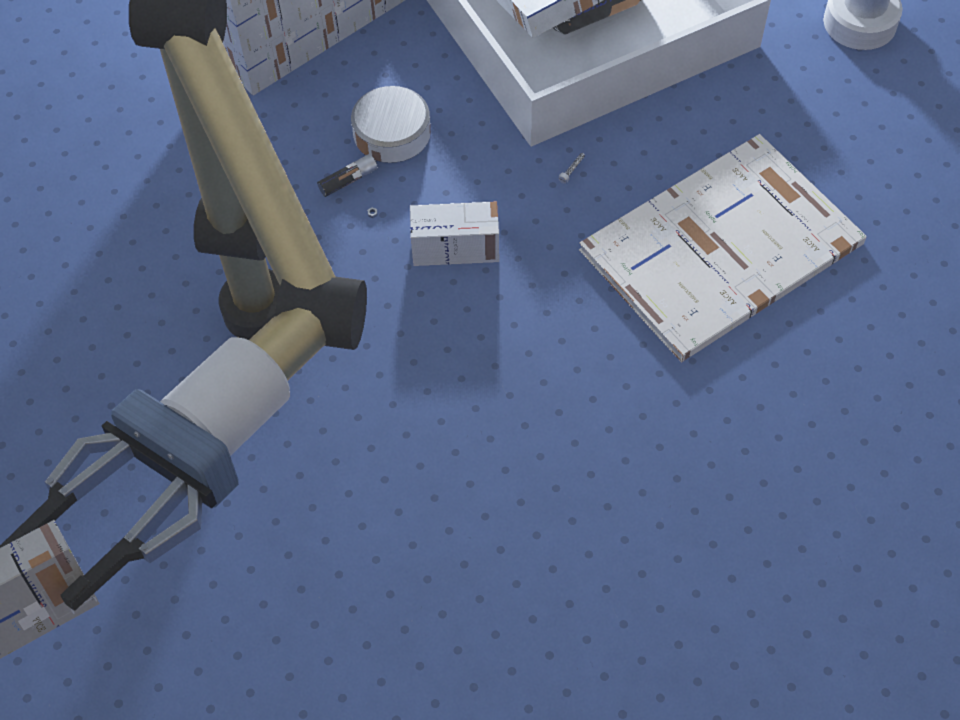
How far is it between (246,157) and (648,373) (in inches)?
19.58

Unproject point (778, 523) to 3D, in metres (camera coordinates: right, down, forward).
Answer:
(0.276, 0.151, 1.280)

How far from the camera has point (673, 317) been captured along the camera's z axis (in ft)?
4.525

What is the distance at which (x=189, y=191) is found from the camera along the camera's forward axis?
148.6cm

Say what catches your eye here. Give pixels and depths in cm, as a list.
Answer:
- box [454, 233]: 138.9 cm
- battery [347, 175]: 147.2 cm

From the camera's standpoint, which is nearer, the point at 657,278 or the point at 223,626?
the point at 223,626

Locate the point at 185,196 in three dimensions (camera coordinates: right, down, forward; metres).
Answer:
(-0.316, -0.175, 1.483)

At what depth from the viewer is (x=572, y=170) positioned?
4.865ft

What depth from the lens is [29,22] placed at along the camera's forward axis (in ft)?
5.299

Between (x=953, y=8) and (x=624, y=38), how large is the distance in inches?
15.18

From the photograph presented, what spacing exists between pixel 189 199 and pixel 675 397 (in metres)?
0.559

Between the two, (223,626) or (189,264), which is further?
(189,264)

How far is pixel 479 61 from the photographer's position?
5.063 ft

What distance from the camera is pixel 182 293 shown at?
142.0cm

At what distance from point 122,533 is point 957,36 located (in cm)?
106.7

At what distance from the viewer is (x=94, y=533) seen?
4.221ft

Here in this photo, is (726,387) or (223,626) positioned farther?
(726,387)

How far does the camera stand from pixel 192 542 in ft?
4.201
